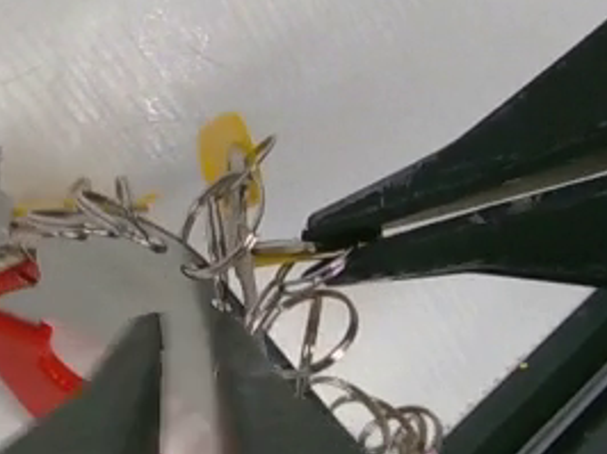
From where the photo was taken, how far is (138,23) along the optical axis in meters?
0.258

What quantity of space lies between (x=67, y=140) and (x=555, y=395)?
0.199 meters

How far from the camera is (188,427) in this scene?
26.0 centimetres

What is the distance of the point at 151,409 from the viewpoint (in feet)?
0.392

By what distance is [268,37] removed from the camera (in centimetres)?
27.8

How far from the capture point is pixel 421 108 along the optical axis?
30.4cm

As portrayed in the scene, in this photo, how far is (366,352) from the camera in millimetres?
291

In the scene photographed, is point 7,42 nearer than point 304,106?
Yes

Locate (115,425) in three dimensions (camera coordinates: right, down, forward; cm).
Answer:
(-2.1, 2.2, 9.6)

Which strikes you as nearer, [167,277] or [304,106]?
[167,277]

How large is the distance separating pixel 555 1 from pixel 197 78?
0.478 feet

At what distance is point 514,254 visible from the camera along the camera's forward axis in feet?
0.463

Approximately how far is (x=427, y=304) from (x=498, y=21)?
0.337 ft

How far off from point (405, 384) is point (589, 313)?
3.38 inches

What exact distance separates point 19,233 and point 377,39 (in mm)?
133

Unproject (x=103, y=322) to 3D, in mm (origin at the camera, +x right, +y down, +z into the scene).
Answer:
(-57, 27, 249)

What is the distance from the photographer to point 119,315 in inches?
9.90

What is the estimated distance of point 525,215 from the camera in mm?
139

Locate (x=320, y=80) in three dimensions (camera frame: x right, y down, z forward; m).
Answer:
(0.005, -0.046, 0.286)

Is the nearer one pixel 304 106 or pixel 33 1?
pixel 33 1

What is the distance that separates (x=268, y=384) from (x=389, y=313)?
0.189 m
